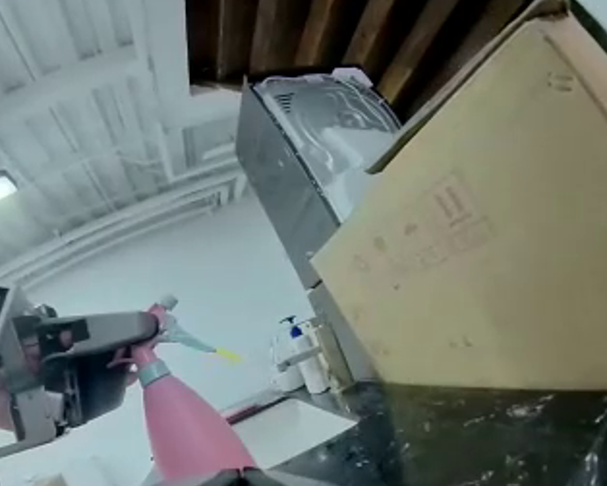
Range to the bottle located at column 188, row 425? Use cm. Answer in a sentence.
The range from the camera to the bottle located at column 188, row 425 is 19.3 cm.
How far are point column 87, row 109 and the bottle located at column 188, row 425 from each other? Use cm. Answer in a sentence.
The distance separating point column 87, row 109 and the bottle located at column 188, row 425 is roughly 229.6 cm.
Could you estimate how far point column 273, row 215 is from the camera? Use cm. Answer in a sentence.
Seen from the camera, point column 273, row 215 lies at a depth of 142.1 cm.
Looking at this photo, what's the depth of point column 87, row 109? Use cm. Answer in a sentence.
In camera coordinates, point column 87, row 109 has a depth of 168.3 cm.
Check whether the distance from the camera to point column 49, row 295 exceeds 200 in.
no
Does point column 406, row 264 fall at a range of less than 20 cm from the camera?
no
